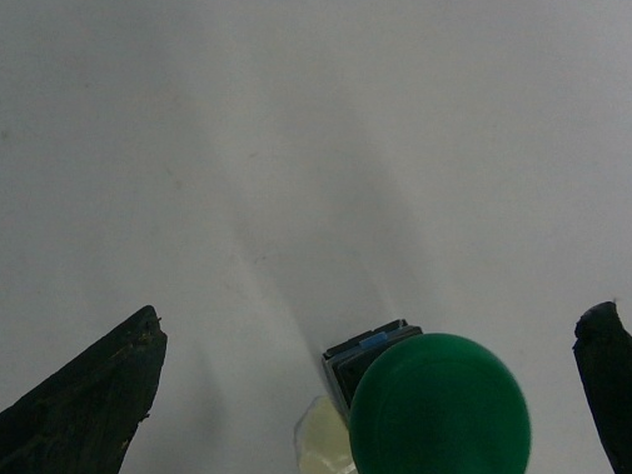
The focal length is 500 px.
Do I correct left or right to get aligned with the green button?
Right

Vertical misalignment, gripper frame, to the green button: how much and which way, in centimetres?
1.3 centimetres down

